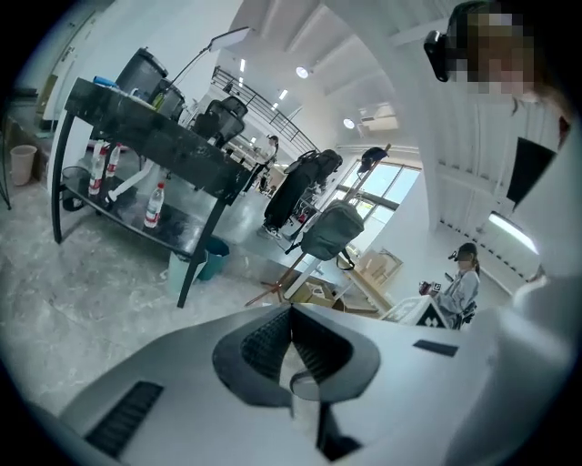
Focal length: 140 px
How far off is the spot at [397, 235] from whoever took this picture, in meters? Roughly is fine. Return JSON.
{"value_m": 3.36}
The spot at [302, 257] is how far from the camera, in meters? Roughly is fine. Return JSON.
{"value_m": 1.10}
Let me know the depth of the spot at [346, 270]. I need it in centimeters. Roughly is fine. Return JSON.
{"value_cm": 104}
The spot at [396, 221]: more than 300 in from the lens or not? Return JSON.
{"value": false}
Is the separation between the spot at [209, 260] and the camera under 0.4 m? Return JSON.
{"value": false}
